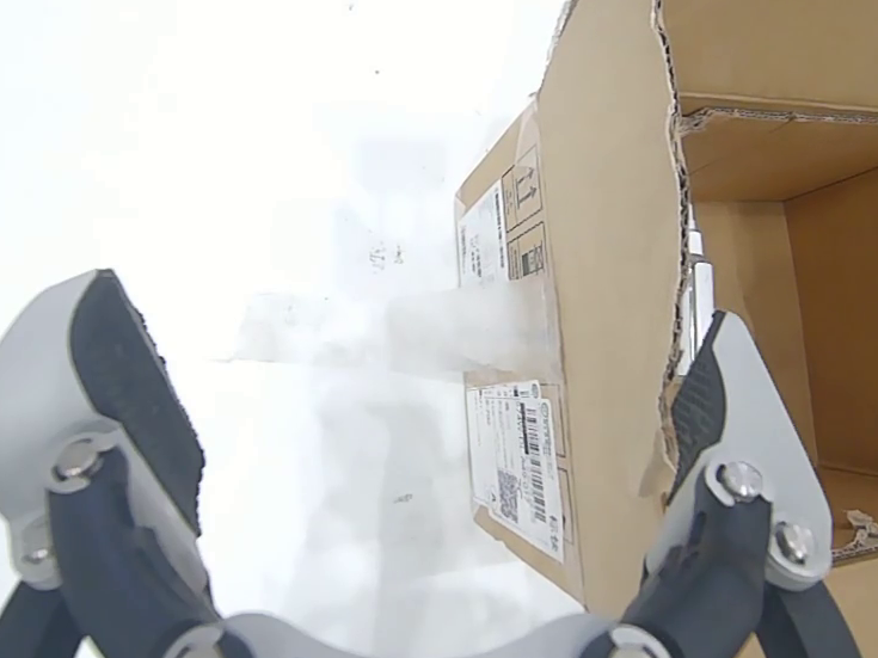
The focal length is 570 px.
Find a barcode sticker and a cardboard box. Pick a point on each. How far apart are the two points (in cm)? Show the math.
Barcode sticker: pixel (516, 479), depth: about 30.7 cm
Cardboard box: pixel (803, 23), depth: about 26.4 cm
Gap across the image: about 26.4 cm
Depth gap = 30.7 - 26.4 = 4.3 cm
Distance = sqrt(gap across the image^2 + depth gap^2) = sqrt(26.4^2 + 4.3^2) = 26.7 cm
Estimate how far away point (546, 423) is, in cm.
26.4
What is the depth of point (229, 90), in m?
0.395
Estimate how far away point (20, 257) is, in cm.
35.0
